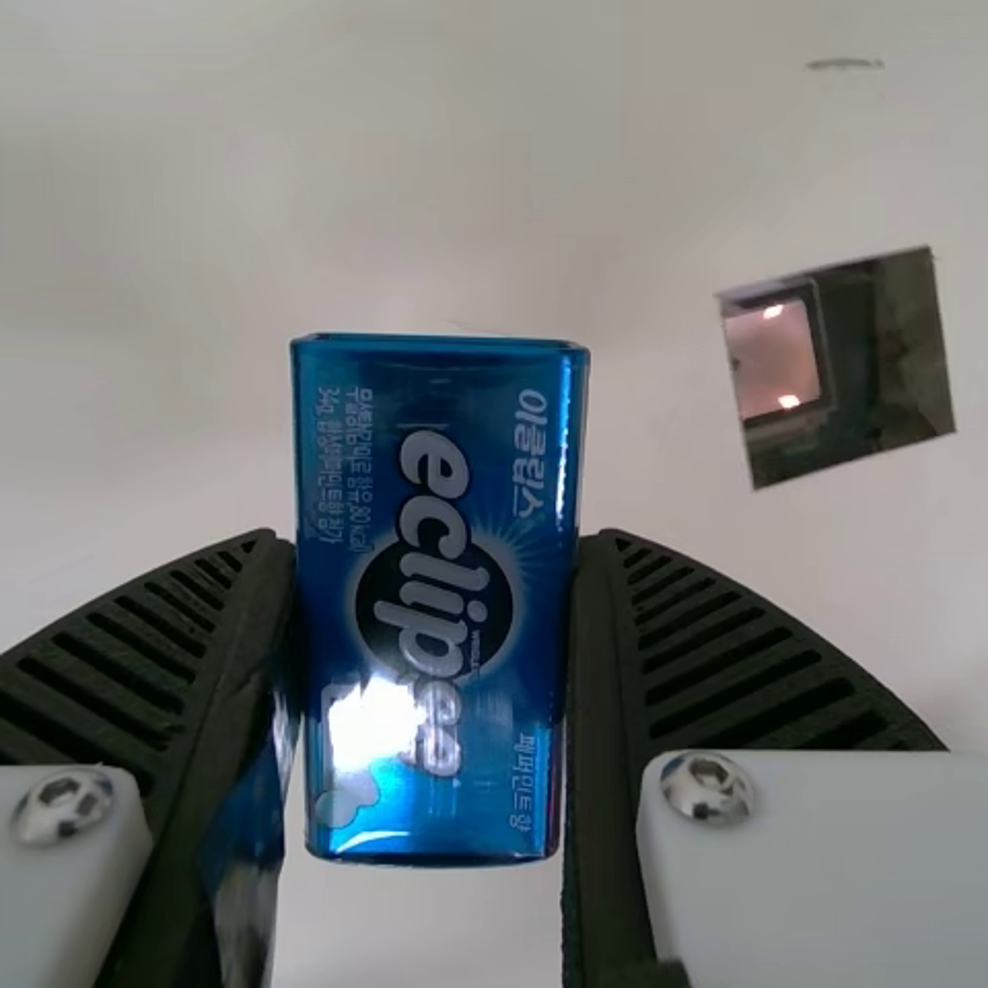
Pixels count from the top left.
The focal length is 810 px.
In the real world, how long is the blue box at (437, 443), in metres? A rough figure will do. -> Around 0.07 m.
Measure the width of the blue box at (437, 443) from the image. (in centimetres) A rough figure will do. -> Around 4 cm.
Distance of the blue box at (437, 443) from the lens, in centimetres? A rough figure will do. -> Around 11 cm.
